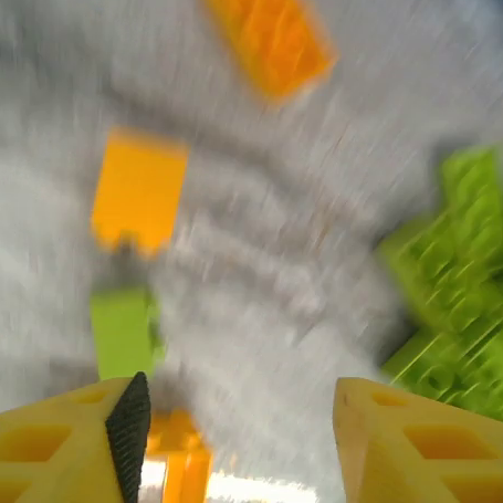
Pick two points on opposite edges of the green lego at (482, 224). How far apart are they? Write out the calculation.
Real size ≈ 6.4 cm
Edge pixels: (465, 150), (494, 271)
Apparent size = √((494 - 465)² + (271 - 150)²) = 124 px
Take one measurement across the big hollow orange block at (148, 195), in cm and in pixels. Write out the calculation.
Real size ≈ 3.1 cm
Edge pixels: (98, 185), (179, 202)
Apparent size = √((179 - 98)² + (202 - 185)²) = 83 px
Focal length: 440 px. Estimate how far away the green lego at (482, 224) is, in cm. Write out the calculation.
Distance from the camera = focal length · real size / apparent size = 440 · 6.4 / 124 = 22.7 cm
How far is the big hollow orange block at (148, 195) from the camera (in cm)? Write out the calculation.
Distance from the camera = focal length · real size / apparent size = 440 · 3.1 / 83 = 16.4 cm
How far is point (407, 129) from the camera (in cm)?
22.0
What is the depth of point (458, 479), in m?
0.055
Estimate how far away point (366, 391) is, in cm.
8.0
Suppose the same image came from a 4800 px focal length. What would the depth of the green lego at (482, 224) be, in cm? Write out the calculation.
Distance from the camera = focal length · real size / apparent size = 4800 · 6.4 / 124 = 247.7 cm
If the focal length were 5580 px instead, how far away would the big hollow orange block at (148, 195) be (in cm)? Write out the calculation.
Distance from the camera = focal length · real size / apparent size = 5580 · 3.1 / 83 = 208.4 cm
